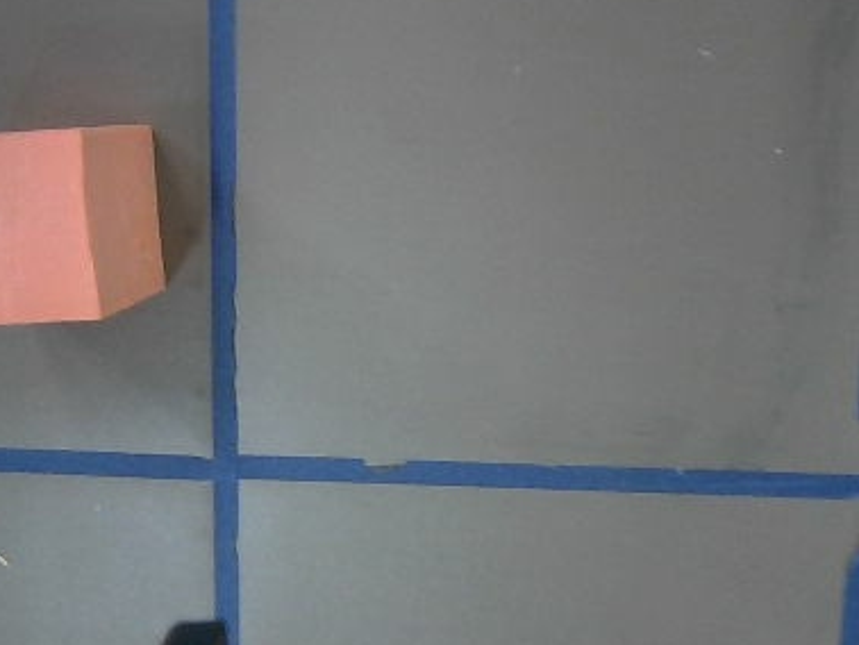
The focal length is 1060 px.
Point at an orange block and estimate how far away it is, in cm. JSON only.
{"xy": [39, 221], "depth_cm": 33.6}
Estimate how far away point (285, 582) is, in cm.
41.4
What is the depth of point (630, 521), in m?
0.401
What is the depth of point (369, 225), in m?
0.392
